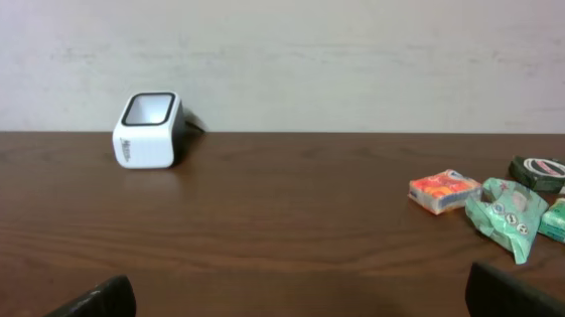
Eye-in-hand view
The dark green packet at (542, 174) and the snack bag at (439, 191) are 163 mm apart.
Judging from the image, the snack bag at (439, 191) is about 78 mm long.
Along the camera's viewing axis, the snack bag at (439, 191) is 392 mm out.
